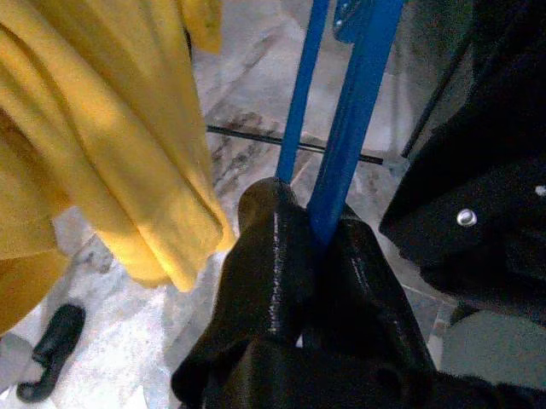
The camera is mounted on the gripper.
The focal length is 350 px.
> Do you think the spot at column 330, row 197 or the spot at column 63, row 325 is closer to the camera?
spot at column 330, row 197
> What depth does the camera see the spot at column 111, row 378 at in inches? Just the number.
26.5
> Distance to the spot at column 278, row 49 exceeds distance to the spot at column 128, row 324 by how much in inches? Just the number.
9.8
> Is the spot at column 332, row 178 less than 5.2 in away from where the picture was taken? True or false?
True.
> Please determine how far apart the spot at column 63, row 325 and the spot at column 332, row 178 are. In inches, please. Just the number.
30.5
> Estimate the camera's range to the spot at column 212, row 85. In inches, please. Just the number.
35.8
